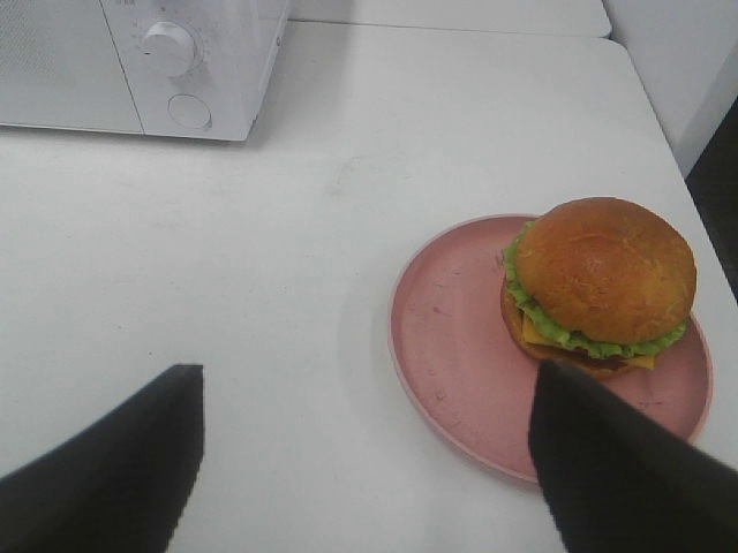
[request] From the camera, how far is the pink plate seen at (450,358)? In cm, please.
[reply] Close to 39.0 cm.
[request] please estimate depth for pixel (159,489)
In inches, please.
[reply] Around 3.8 in.
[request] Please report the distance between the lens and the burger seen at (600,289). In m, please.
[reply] It's roughly 0.330 m from the lens.
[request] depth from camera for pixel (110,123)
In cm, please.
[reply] 50.5 cm or so.
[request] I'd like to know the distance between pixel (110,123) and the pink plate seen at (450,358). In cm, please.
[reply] About 35.5 cm apart.
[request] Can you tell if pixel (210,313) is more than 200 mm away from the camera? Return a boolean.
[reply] true
